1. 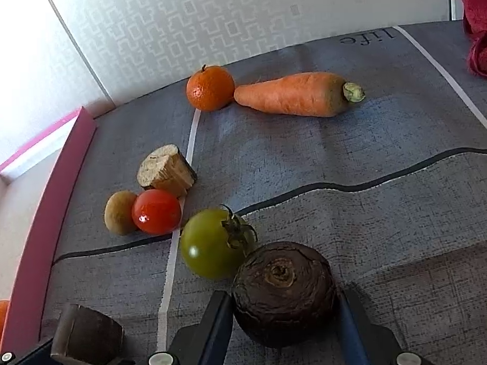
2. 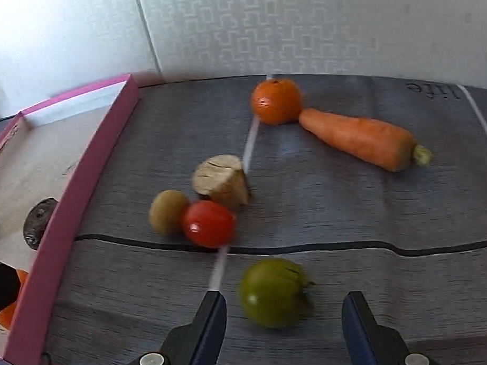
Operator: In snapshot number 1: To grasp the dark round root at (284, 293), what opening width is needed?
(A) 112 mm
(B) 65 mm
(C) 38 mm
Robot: (C)
